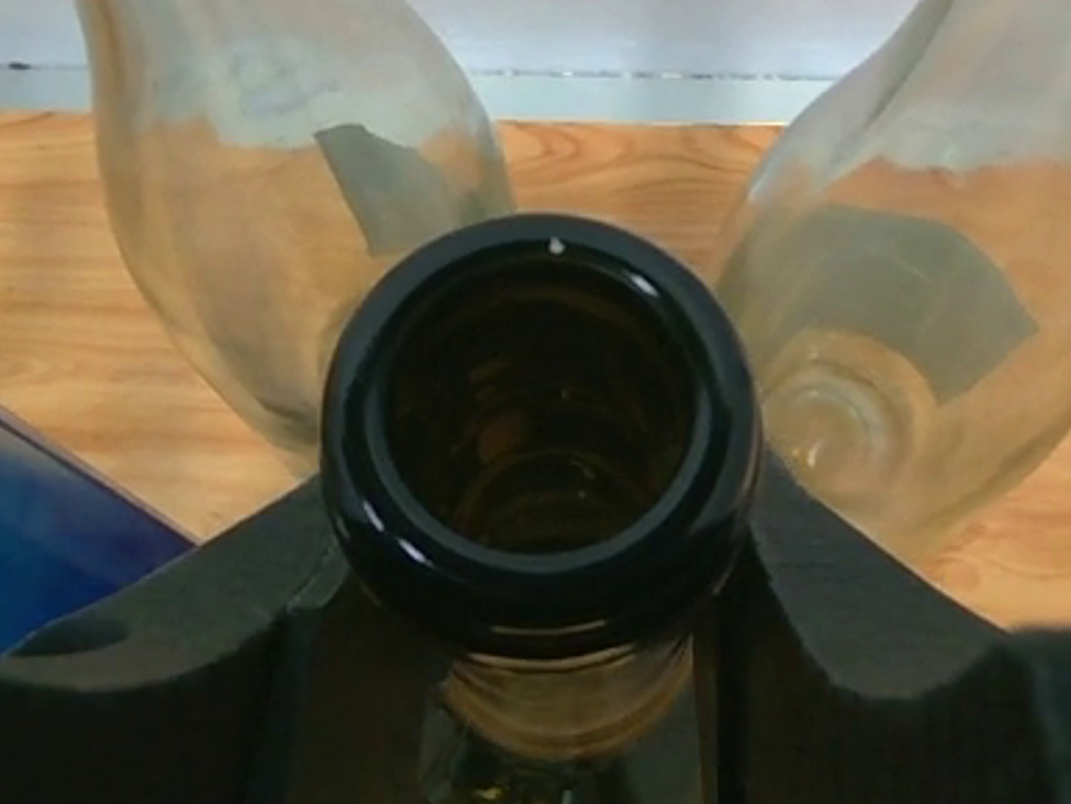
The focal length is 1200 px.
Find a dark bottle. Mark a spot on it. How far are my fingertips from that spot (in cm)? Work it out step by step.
Where the fingertips would meet: pixel (569, 420), depth ≈ 14.9 cm
Dark bottle: pixel (543, 407), depth ≈ 11.9 cm
Ahead = object depth - fingertip depth = 11.9 - 14.9 = -3.0 cm
Right of the fingertips ≈ -0.1 cm
Down from the fingertips ≈ -0.5 cm
Straight-line distance = √(ahead² + right² + down²) = √((-3.0)² + (-0.1)² + (-0.5)²) = 3.0 cm
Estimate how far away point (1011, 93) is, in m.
0.16
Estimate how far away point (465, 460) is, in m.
0.12
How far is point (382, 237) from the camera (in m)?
0.22
